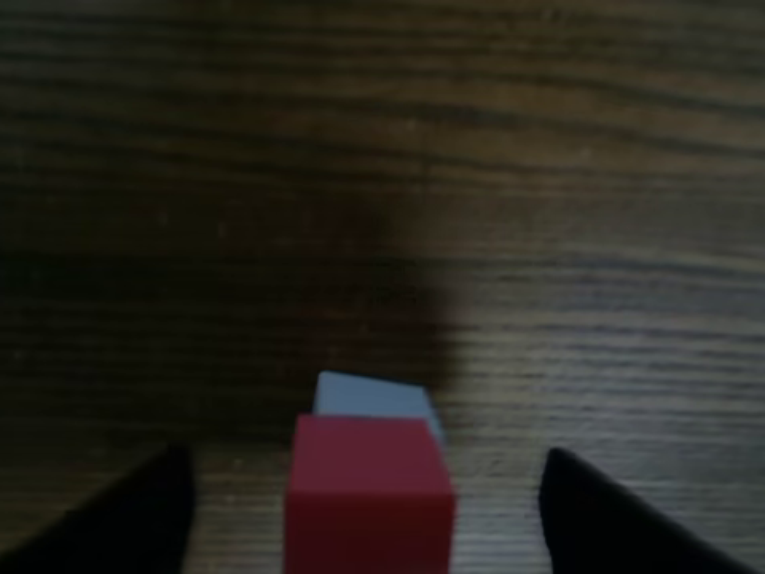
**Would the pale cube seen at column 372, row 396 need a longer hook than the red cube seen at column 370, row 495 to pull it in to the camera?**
yes

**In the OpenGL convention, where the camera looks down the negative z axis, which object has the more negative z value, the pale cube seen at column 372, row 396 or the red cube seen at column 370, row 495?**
the pale cube

